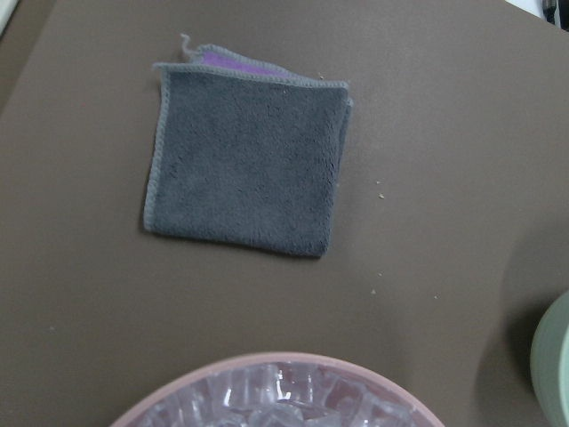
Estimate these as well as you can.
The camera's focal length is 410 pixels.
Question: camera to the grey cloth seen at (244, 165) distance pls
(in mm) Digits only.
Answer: 275

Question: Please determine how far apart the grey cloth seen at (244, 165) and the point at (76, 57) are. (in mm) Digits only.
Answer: 134

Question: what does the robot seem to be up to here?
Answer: it's hard to say from one photo, but it may be about to handle or wipe with something on the table.

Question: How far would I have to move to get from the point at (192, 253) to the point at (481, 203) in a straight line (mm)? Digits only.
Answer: 215

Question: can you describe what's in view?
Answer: a folded dark grey cloth with a bit of purple showing at its top edge lies on a brownish-grey surface. below it is part of a round pink-rimmed container with clear, chunky pieces inside, and a pale green rounded object pokes in at the right. a few small crumbs are scattered on the surface.

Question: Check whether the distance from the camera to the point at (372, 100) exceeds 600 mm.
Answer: No

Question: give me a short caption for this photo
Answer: a folded grey cloth on a brownish surface beside a pink-rimmed container and a pale green object.

